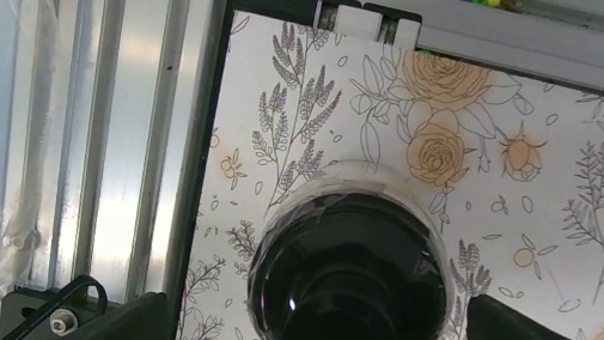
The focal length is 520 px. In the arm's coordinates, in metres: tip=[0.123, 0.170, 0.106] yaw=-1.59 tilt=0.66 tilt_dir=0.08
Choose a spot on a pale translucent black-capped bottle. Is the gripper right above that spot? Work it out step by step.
Pale translucent black-capped bottle: pixel (351, 299)
Where the gripper would land: (317, 307)
Gap right in the image ~ 0.011 m
Gap up in the image ~ 0.014 m
Image right, in the arm's axes = (cos(yaw), sin(yaw)) = (cos(-1.59), sin(-1.59)) = (-0.019, -1.000)
Image up, in the arm's axes = (-sin(yaw), cos(yaw)) = (1.000, -0.019)
Move = gap right * image right + gap up * image up = 0.011 * (-0.019, -1.000) + 0.014 * (1.000, -0.019) = (0.014, -0.011) m
Target = tip + move = (0.123, 0.170) + (0.014, -0.011) = (0.137, 0.159) m
Distance to move = sqrt(0.014**2 + (-0.011)**2) = 0.018 m
Lined up (within 0.02 m)? 0.018 < 0.02, so yes
